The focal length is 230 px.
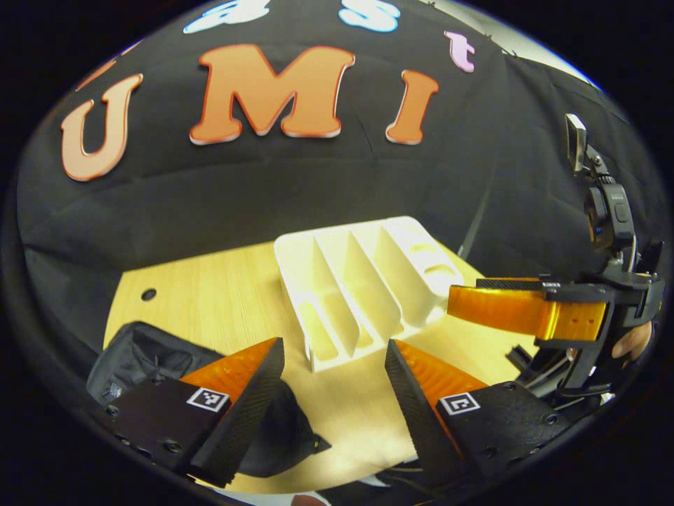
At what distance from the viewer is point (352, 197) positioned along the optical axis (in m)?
0.73

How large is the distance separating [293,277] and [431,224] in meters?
0.79

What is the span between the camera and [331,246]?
1.603ft

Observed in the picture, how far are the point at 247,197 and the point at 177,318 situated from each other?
41.5cm

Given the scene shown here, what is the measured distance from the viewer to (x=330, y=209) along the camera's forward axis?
0.74 metres

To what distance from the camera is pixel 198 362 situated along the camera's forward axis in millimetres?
328

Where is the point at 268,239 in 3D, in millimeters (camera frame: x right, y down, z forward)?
(-231, -51, 733)

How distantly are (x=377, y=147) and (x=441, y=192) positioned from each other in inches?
16.76

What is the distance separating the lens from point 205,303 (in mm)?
489

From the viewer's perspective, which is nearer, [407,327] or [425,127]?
[407,327]

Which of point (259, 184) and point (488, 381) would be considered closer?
point (488, 381)

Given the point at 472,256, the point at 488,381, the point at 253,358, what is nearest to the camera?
the point at 253,358

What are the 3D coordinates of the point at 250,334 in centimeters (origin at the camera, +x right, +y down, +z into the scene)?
(-18.9, 19.9, 43.4)

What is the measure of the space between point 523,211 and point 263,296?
3.783ft

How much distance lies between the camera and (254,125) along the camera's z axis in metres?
0.42

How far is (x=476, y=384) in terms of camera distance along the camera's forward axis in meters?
0.07

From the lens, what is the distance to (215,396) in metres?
0.06

